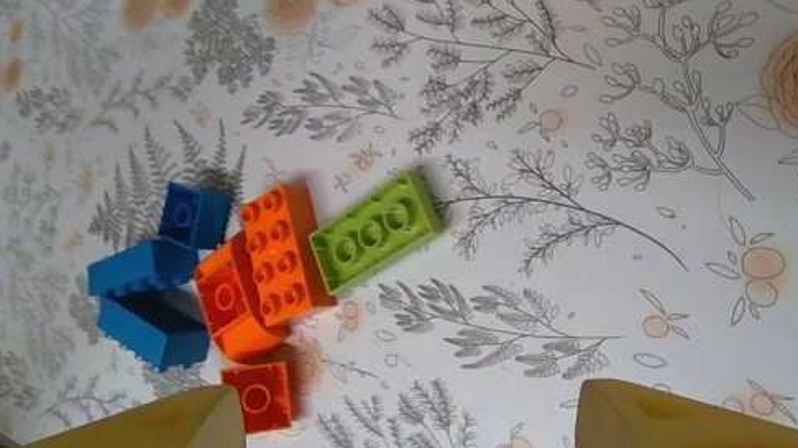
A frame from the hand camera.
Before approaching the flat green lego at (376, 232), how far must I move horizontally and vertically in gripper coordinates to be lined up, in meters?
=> 0.011 meters to the left, then 0.082 meters down
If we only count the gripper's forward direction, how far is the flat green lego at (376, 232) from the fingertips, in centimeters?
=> approx. 18.8 centimeters
